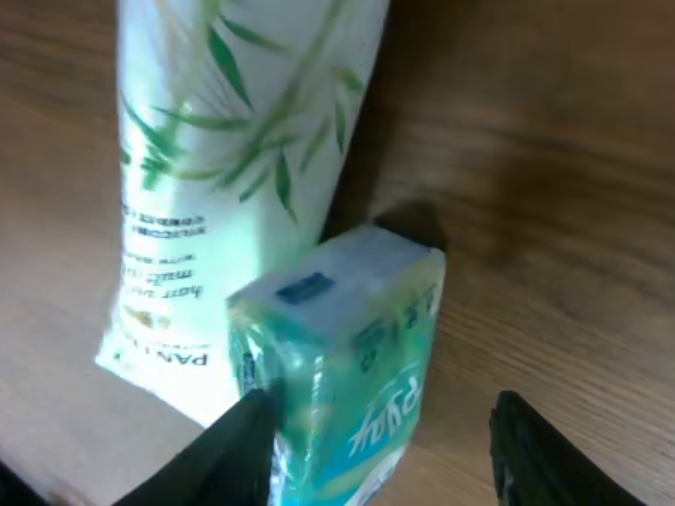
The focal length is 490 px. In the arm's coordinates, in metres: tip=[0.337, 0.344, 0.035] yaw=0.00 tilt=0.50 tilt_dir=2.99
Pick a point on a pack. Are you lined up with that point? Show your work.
Pack: pixel (346, 366)
Going straight down, the gripper lands at: (398, 390)
Gap right in the picture ≈ -0.004 m
Gap up in the picture ≈ 0.013 m
Picture right, in the arm's axes = (cos(yaw), sin(yaw)) = (cos(0.00), sin(0.00)) = (1.000, 0.000)
Picture up, in the arm's axes = (-sin(yaw), cos(yaw)) = (0.000, 1.000)
Move = gap right × picture right + gap up × picture up = -0.004 × (1.000, 0.000) + 0.013 × (0.000, 1.000) = (-0.004, 0.013) m
Target = tip + move = (0.337, 0.344) + (-0.004, 0.013) = (0.333, 0.357) m
Distance to move = √((-0.004)² + 0.013²) = 0.014 m
Lined up (within 0.02 m)? 0.014 < 0.02, so yes
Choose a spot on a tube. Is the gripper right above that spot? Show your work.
Tube: pixel (226, 166)
Going straight down, the gripper lands at: (398, 390)
Gap right in the picture ≈ -0.036 m
Gap up in the picture ≈ 0.045 m
Picture right, in the arm's axes = (cos(yaw), sin(yaw)) = (cos(0.00), sin(0.00)) = (1.000, 0.000)
Picture up, in the arm's axes = (-sin(yaw), cos(yaw)) = (0.000, 1.000)
Move = gap right × picture right + gap up × picture up = -0.036 × (1.000, 0.000) + 0.045 × (0.000, 1.000) = (-0.036, 0.045) m
Target = tip + move = (0.337, 0.344) + (-0.036, 0.045) = (0.301, 0.389) m
Distance to move = √((-0.036)² + 0.045²) = 0.058 m
Lined up (within 0.02 m)? 0.058 ≥ 0.02, so no
